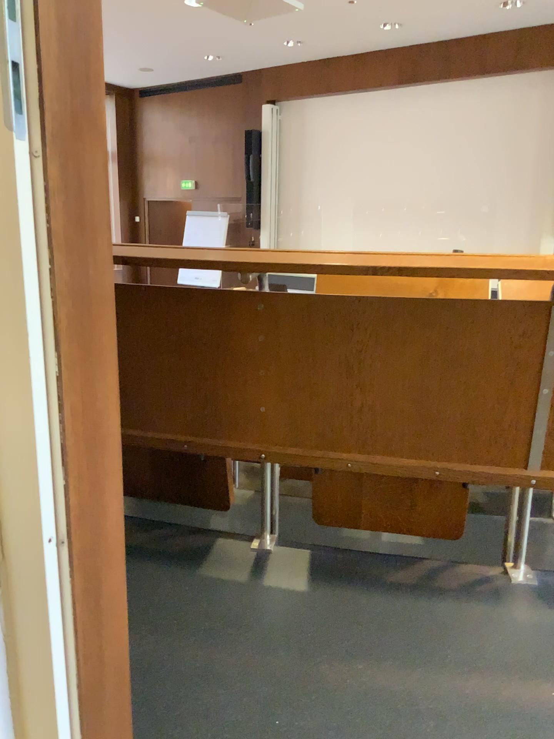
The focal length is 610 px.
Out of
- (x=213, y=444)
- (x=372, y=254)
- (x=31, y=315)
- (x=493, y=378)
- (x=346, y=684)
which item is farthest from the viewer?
(x=213, y=444)

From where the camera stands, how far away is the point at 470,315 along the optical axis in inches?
54.1

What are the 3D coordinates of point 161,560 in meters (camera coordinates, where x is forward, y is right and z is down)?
(1.55, -0.29, 0.50)

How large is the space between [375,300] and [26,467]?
0.97 m

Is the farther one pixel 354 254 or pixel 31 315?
pixel 354 254

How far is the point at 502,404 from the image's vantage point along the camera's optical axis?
4.69ft

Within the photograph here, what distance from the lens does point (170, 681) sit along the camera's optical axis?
3.73 ft

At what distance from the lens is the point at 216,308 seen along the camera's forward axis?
1.51m

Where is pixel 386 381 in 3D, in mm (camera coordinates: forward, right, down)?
(1465, 264, 47)

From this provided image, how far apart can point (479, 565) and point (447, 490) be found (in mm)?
204

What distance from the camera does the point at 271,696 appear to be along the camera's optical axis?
111cm

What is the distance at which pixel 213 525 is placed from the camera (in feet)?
7.03

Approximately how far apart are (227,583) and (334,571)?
10.6 inches

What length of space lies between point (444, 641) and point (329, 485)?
0.52 m

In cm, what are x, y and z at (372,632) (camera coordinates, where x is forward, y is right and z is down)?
(129, 20, 57)

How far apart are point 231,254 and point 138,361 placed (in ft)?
1.39

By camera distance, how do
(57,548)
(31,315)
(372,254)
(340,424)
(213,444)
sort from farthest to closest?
(213,444), (340,424), (372,254), (57,548), (31,315)

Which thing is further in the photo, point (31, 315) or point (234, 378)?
point (234, 378)

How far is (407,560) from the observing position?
1609 mm

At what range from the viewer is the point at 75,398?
2.10 ft

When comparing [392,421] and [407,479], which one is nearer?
[392,421]

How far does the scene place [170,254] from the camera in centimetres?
145

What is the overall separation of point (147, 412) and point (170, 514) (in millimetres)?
524
